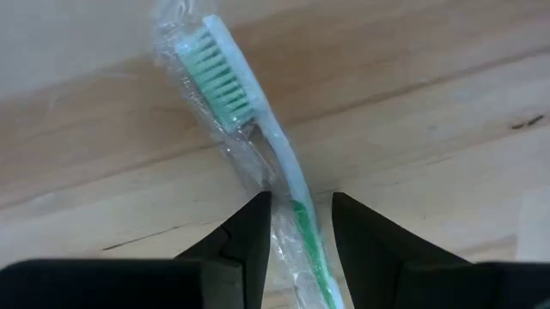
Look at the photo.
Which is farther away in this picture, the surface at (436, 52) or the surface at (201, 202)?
the surface at (201, 202)
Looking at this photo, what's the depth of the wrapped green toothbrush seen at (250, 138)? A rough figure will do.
97 mm
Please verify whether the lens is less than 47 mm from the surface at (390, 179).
no
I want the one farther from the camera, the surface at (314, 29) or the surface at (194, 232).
the surface at (194, 232)
